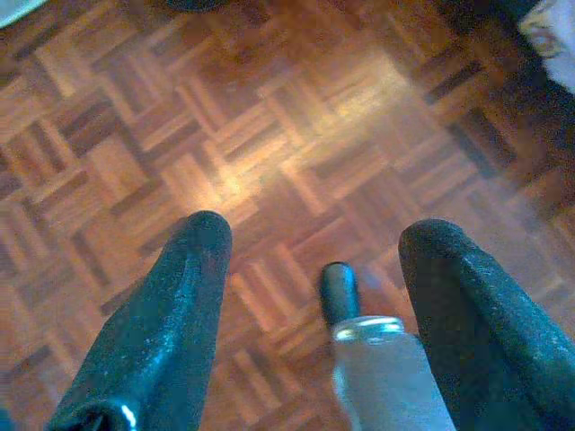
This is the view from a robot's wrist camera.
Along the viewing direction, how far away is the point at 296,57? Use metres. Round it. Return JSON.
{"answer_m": 0.72}

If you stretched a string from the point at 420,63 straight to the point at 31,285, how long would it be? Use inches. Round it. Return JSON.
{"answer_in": 35}

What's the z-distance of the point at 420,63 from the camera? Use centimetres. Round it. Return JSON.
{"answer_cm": 70}

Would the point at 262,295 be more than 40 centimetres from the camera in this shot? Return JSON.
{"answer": true}

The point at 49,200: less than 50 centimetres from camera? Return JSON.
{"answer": false}

